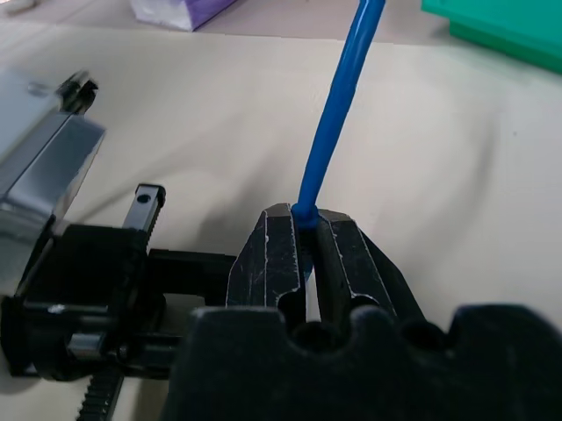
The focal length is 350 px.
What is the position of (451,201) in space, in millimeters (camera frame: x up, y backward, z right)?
(5, -179, 91)

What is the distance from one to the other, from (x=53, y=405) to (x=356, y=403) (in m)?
0.157

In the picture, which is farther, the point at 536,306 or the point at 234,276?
the point at 536,306

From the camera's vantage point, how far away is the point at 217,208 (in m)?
0.201

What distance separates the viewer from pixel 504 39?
0.780ft

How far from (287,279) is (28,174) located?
6.7 centimetres

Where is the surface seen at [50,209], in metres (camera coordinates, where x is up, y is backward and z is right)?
(0.000, -0.083, -0.054)

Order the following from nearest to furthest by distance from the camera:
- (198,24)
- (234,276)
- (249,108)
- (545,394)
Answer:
(545,394) → (234,276) → (249,108) → (198,24)

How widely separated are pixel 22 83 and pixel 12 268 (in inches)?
2.02

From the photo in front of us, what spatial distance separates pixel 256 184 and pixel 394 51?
171 mm

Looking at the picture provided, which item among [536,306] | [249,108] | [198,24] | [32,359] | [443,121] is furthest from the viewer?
[198,24]

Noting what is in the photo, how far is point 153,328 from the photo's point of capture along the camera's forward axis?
0.146 meters

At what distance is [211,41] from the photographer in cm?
33.7

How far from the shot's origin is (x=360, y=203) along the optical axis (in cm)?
18.6

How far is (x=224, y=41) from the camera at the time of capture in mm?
333

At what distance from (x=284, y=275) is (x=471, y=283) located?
11.8 cm

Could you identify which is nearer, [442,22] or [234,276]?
[234,276]

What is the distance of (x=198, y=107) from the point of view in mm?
269

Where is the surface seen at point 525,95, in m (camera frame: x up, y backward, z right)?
(0.075, -0.222, 0.162)

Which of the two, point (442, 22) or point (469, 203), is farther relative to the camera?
point (442, 22)

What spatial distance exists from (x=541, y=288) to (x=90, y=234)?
7.09 inches

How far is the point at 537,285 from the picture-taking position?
0.145 metres

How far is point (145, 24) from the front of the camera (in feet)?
1.281
